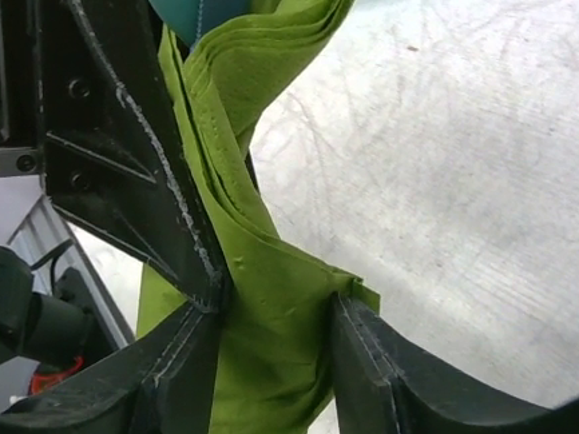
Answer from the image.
What distance separates the surface at [150, 417] from the surface at [528, 310]? Answer in cm. Answer: 26.8
How much distance separates the camera from the surface at [528, 310]? Answer in cm. Answer: 29.1
Can you see whether the surface at [380, 325] or the surface at [297, 227] is farther from the camera? Answer: surface at [297, 227]
